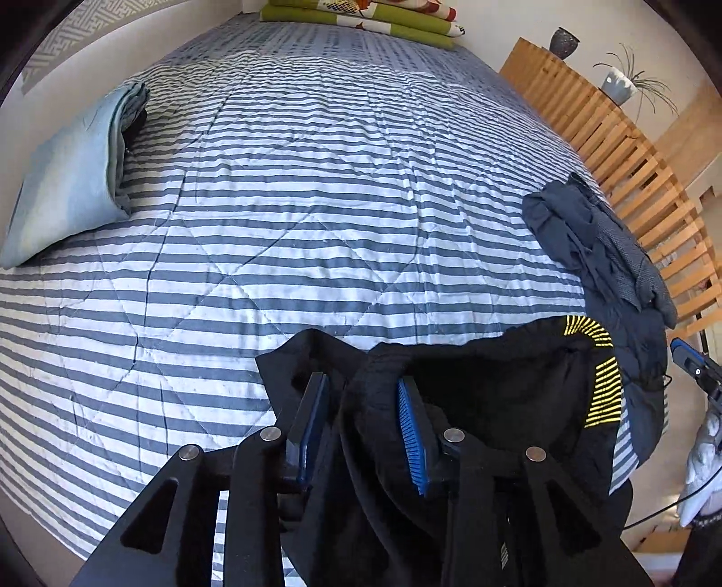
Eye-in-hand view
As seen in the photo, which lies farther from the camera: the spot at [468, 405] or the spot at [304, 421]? The spot at [468, 405].
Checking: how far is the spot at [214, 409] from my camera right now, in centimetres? 18.2 cm.
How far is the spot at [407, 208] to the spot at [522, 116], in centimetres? 68.0 cm.
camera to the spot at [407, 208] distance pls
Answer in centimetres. 29.7 cm.
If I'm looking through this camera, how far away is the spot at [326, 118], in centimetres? 33.7 cm.
